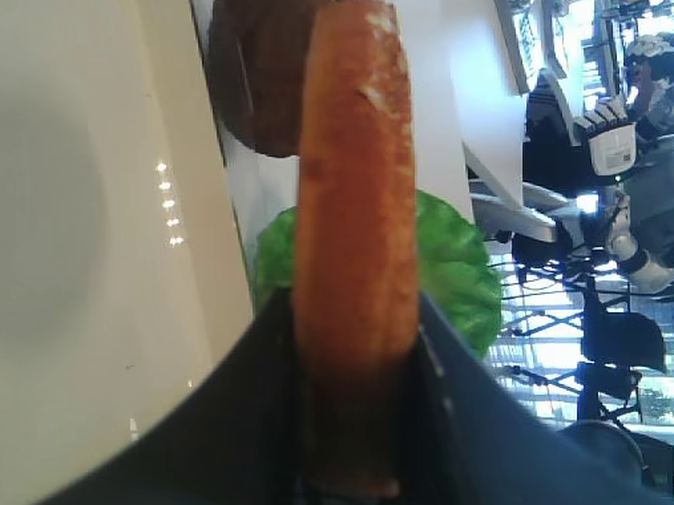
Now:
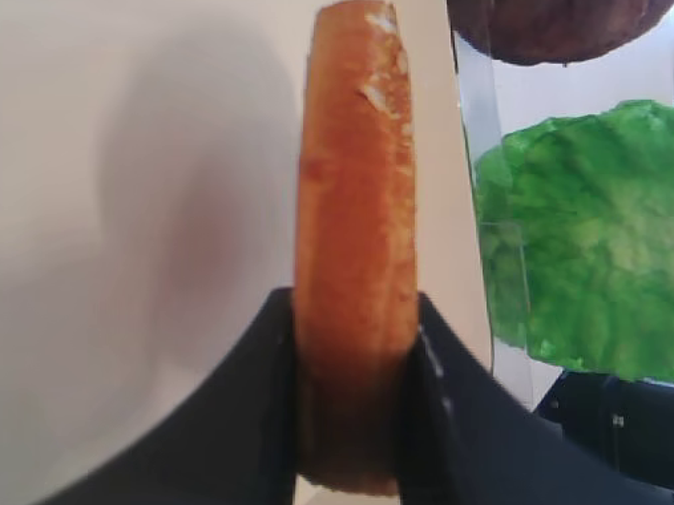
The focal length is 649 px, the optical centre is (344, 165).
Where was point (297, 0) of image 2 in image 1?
[86, 110]
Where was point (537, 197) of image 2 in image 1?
hidden
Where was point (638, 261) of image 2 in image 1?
hidden
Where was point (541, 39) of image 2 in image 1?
[287, 138]
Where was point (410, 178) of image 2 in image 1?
moved
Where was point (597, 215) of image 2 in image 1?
hidden
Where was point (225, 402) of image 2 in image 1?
on the gripper
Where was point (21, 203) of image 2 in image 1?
out of view
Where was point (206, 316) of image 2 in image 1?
out of view
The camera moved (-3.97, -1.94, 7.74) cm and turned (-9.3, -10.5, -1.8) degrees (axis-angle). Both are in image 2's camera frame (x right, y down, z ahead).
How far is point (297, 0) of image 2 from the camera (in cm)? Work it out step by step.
In image 1: (86, 110)
Lens distortion: small
Without the rotation = (86, 110) rotated by (9.3, 10.5, 1.8) degrees = (214, 1)
Shift in x = 214 - 297 = -83 px
Pixels from centre = 214 - 344 = -130 px
Depth = (focal length · move right - pixels from centre · move ahead) / shift = (649 · (-3.97) - (-130) · 7.74) / (-83) = (-2576.53 - (-1006.2)) / (-83) = -1570.33 / (-83) = 18.9 cm
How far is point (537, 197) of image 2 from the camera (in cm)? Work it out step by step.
In image 1: hidden, so can't triangulate
Estimated depth ≈ 27.3 cm
